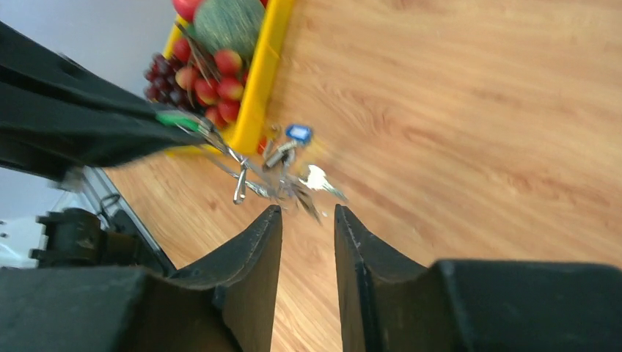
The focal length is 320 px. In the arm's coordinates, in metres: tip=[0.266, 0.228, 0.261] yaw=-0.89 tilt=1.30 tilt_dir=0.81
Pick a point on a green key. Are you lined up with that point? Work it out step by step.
Green key: at (176, 119)
Spot straight below the gripper: (397, 266)
Offset right in the picture ~ -0.074 m
Offset up in the picture ~ 0.064 m
Picture right, in the arm's axes = (cos(yaw), sin(yaw)) = (cos(-0.89), sin(-0.89)) = (0.629, -0.777)
Picture up, in the arm's axes = (-sin(yaw), cos(yaw)) = (0.777, 0.629)
Move = offset right * picture right + offset up * picture up = -0.074 * (0.629, -0.777) + 0.064 * (0.777, 0.629) = (0.003, 0.098) m
Goal = tip + move = (0.266, 0.228) + (0.003, 0.098) = (0.269, 0.326) m
Distance to move = sqrt(0.003**2 + 0.098**2) = 0.098 m
Lined up (within 0.02 m)? 0.098 >= 0.02, so no
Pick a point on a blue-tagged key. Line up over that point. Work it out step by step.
Blue-tagged key: at (298, 133)
Spot straight below the gripper: (397, 266)
Offset right in the picture ~ -0.121 m
Offset up in the picture ~ 0.197 m
Picture right, in the arm's axes = (cos(yaw), sin(yaw)) = (cos(-0.89), sin(-0.89)) = (0.629, -0.777)
Picture up, in the arm's axes = (-sin(yaw), cos(yaw)) = (0.777, 0.629)
Move = offset right * picture right + offset up * picture up = -0.121 * (0.629, -0.777) + 0.197 * (0.777, 0.629) = (0.077, 0.218) m
Goal = tip + move = (0.266, 0.228) + (0.077, 0.218) = (0.343, 0.446) m
Distance to move = sqrt(0.077**2 + 0.218**2) = 0.231 m
Lined up to begin with (within 0.02 m)? 0.231 >= 0.02, so no
